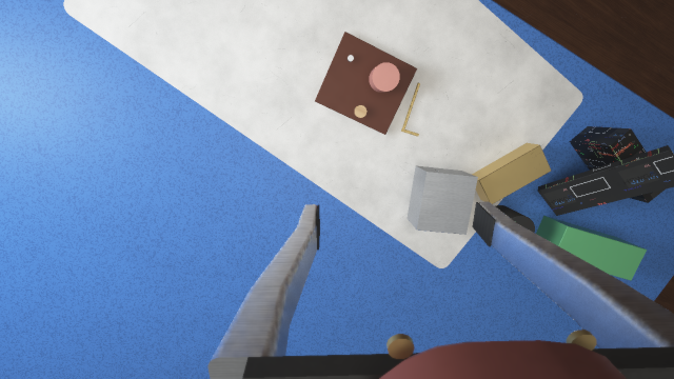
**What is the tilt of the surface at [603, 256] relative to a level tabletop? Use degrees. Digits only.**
0

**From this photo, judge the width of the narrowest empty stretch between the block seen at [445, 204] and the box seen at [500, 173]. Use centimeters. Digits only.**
1.0

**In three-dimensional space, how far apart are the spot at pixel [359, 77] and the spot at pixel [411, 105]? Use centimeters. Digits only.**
7.7

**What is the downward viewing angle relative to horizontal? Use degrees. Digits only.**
77

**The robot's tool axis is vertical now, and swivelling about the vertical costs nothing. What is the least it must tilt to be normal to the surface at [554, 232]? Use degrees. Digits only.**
90

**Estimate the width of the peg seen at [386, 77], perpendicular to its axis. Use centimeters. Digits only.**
3.3

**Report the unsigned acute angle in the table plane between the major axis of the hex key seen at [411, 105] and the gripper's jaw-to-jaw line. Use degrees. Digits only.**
72

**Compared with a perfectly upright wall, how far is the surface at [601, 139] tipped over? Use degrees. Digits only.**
0

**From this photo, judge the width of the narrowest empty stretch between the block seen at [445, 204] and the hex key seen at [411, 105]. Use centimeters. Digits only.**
3.9

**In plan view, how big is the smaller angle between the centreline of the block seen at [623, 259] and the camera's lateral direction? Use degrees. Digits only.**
17

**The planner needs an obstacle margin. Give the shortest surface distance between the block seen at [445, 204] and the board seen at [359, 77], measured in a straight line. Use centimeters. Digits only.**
6.1

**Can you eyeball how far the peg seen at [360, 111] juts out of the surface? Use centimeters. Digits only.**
0.7

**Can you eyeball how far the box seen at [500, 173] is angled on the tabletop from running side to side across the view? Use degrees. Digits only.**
30

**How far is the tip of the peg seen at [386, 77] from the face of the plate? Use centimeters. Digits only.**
2.6

